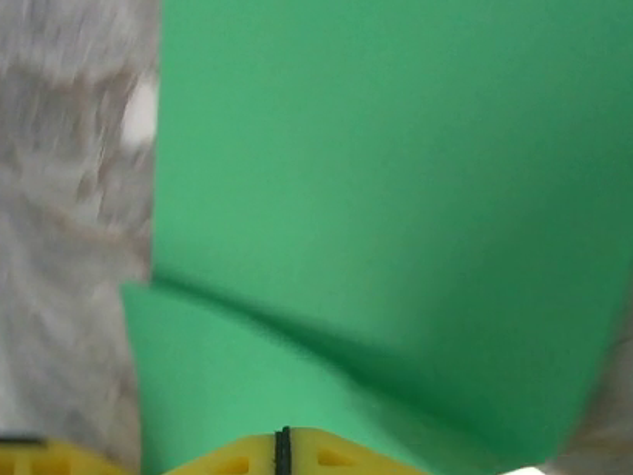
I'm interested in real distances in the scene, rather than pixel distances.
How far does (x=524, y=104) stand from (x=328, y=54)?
0.04 m

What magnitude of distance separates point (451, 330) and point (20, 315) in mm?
152

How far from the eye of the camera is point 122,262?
0.16 meters

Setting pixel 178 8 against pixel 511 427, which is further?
pixel 178 8

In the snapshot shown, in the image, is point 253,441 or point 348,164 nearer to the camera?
point 253,441

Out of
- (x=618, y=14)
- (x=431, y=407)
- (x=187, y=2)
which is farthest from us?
(x=187, y=2)

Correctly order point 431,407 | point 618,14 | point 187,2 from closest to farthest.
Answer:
point 618,14 < point 431,407 < point 187,2

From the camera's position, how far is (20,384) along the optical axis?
20.1cm

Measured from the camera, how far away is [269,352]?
0.13m

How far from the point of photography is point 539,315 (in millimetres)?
95

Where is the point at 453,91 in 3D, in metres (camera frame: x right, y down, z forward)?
(0.022, -0.024, 0.099)

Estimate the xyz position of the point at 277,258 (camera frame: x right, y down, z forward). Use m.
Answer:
(-0.008, 0.004, 0.125)

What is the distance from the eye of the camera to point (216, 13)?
126 mm

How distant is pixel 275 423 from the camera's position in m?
0.13

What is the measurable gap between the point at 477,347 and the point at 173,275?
0.250 ft

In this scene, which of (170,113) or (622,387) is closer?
(622,387)

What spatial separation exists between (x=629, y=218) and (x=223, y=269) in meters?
0.08

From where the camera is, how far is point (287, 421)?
12.9cm

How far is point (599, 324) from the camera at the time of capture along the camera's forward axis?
9.0 centimetres

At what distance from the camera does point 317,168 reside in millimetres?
116

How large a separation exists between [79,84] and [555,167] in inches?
4.88

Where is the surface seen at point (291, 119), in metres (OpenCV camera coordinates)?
(-0.005, -0.023, 0.118)
